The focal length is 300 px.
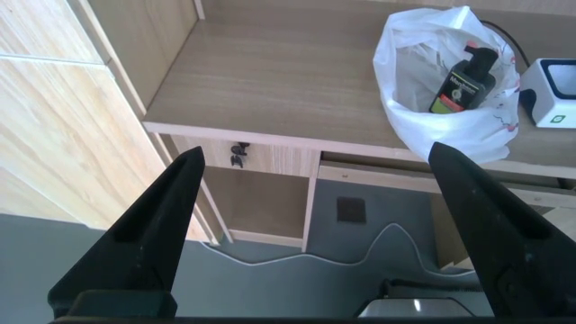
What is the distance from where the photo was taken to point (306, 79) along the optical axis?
1.925ft

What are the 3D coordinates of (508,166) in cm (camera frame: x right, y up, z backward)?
(36.7, 0.6, -49.7)

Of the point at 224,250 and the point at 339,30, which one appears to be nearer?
the point at 339,30

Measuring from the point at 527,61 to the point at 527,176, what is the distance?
0.248m

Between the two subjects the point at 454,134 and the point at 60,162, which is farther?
the point at 60,162

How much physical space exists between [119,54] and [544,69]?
27.62 inches

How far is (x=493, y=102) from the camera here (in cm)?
48.8

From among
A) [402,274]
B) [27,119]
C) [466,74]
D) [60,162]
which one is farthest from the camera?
[402,274]

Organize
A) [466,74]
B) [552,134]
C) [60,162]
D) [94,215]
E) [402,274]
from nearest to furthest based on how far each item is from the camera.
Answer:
1. [466,74]
2. [552,134]
3. [60,162]
4. [94,215]
5. [402,274]

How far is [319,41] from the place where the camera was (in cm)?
65.9

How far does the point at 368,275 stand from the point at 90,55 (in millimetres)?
1019

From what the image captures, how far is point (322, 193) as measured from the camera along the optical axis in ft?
4.102

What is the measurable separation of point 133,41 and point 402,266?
41.77 inches

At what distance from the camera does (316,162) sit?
58.2 cm

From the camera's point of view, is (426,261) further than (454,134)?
Yes

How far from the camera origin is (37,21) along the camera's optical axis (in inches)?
15.26

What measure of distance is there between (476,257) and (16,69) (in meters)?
0.641

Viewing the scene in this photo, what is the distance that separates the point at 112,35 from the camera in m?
0.427

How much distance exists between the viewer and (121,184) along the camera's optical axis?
75.2 cm

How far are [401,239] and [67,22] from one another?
1.143 metres

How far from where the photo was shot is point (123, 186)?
2.510 feet

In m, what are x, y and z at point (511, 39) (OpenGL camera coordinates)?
(0.505, 0.296, -0.671)

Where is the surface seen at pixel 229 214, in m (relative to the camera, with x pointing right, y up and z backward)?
(-0.198, -0.153, -1.016)
